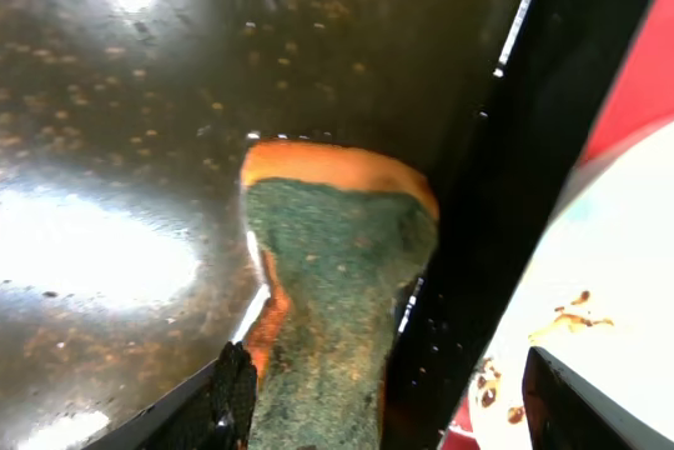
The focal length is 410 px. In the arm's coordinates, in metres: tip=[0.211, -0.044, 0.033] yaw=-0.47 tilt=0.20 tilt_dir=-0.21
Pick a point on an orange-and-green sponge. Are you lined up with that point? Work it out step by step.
Orange-and-green sponge: at (338, 275)
Where the gripper would land: (374, 328)
Error right in the picture ≈ -0.009 m
Error up in the picture ≈ 0.018 m
Picture right, in the arm's axes = (cos(yaw), sin(yaw)) = (cos(-0.47), sin(-0.47)) = (0.892, -0.453)
Picture up, in the arm's axes = (-sin(yaw), cos(yaw)) = (0.453, 0.892)
Move = error right × picture right + error up × picture up = -0.009 × (0.892, -0.453) + 0.018 × (0.453, 0.892) = (0.000, 0.020) m
Goal = tip + move = (0.211, -0.044) + (0.000, 0.020) = (0.211, -0.024) m
Length of the move = √(0.000² + 0.020²) = 0.02000 m
Lined up (within 0.02 m)? 0.02000 ≥ 0.02, so no
